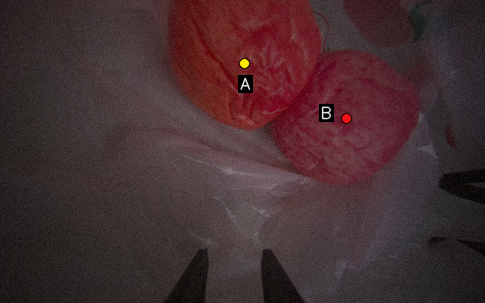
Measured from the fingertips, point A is 8.9 cm away.
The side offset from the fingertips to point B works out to 5.4 cm to the right.
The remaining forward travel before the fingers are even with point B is 2.0 cm.
